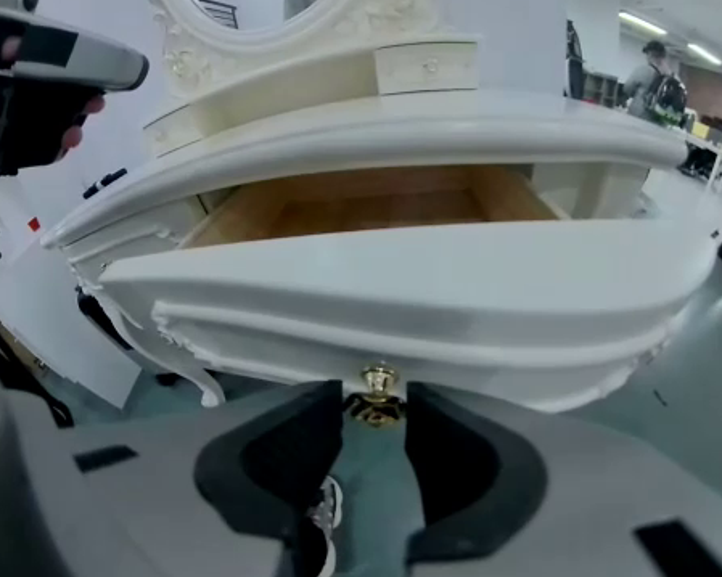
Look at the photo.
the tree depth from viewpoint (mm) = not in view
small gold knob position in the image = (377, 383)
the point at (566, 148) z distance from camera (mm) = 108
